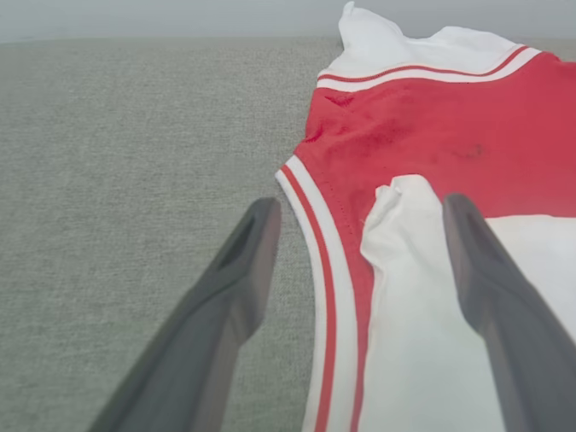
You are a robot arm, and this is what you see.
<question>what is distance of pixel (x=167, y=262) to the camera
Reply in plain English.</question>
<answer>It's 0.192 m away.</answer>
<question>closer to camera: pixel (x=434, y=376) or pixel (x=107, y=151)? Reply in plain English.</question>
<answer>Looks like pixel (x=434, y=376).</answer>
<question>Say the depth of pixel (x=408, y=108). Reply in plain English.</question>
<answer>About 0.228 m from the camera.</answer>
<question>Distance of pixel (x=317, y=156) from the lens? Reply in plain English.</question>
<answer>That's 0.210 m.</answer>
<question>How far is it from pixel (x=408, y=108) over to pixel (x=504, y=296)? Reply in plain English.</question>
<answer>The distance is about 0.179 m.</answer>
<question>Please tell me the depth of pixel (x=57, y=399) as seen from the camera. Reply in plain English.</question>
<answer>It's 0.163 m away.</answer>
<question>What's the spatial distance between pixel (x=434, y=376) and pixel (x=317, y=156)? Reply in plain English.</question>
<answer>roughly 0.114 m</answer>
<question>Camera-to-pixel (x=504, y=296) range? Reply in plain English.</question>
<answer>The camera is 0.069 m from pixel (x=504, y=296).</answer>
